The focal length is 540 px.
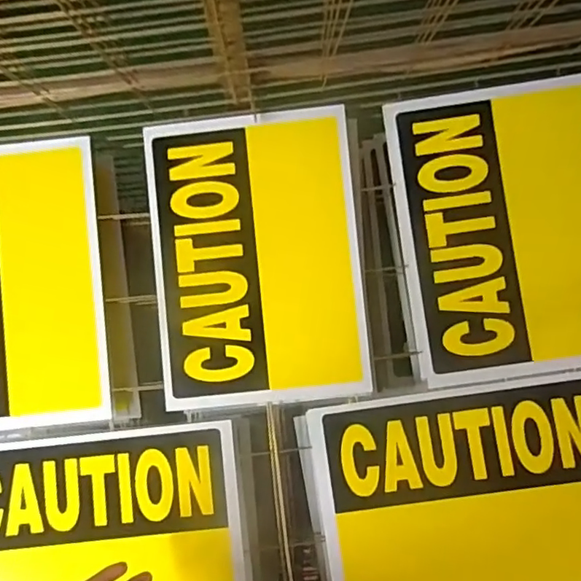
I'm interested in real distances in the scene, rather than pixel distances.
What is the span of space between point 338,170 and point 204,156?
0.167m

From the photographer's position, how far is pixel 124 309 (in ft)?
2.333

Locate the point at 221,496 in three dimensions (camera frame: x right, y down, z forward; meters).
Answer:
(-0.082, 0.245, 0.614)

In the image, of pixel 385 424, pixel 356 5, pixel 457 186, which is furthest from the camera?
pixel 457 186

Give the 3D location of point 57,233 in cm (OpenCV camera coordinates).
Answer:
(-28.5, -6.4, 69.0)

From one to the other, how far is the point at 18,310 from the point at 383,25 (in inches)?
20.49

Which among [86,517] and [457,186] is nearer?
[86,517]

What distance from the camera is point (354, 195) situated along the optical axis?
69.8 centimetres

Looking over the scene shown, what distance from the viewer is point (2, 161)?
0.709m

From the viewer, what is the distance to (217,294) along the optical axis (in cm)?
67.3

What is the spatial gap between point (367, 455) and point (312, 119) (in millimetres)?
415

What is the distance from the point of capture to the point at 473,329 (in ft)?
2.137

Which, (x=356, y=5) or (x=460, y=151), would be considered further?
(x=460, y=151)

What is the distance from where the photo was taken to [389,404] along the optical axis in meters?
0.634

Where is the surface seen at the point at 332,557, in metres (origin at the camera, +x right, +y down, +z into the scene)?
(0.050, 0.312, 0.591)

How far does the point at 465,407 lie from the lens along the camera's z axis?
63.0cm

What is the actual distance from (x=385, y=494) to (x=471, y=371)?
0.179 metres

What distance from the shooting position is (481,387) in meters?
0.634

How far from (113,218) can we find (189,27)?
24.7 centimetres

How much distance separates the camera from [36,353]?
0.660 m

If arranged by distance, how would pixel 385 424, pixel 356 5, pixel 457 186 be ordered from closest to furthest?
1. pixel 356 5
2. pixel 385 424
3. pixel 457 186

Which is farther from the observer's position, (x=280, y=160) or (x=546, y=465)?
(x=280, y=160)

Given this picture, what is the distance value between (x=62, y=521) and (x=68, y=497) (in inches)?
1.14
